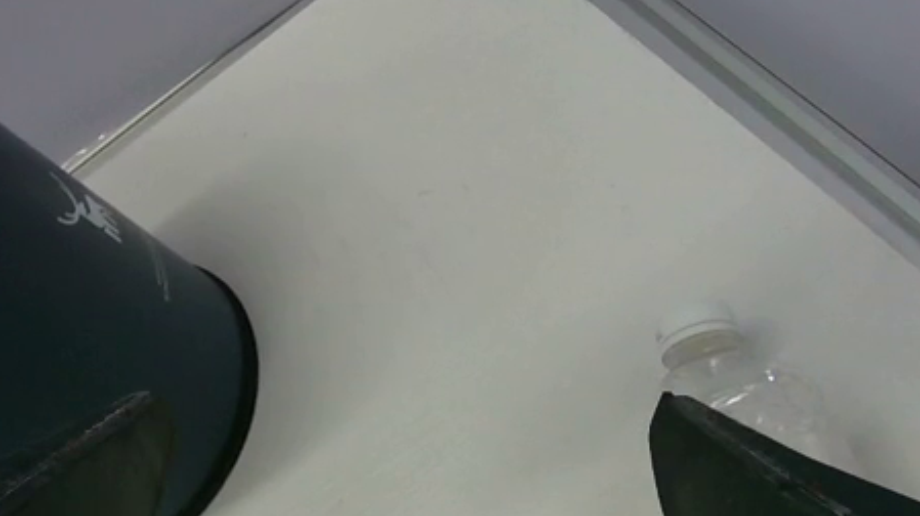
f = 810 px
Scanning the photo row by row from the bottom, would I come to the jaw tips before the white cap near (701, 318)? Yes.
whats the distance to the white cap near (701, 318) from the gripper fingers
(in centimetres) Straight-line range from the fingertips to the white cap near (701, 318): 28.1 centimetres.
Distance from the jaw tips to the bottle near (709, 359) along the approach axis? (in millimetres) The bottle near (709, 359) lies ahead of the gripper tips, along the gripper axis, by 149 millimetres.
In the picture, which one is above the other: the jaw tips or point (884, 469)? In the picture, the jaw tips are above point (884, 469).
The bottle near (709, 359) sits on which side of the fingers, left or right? To grasp the bottle near (709, 359), the jaws have to slide right.
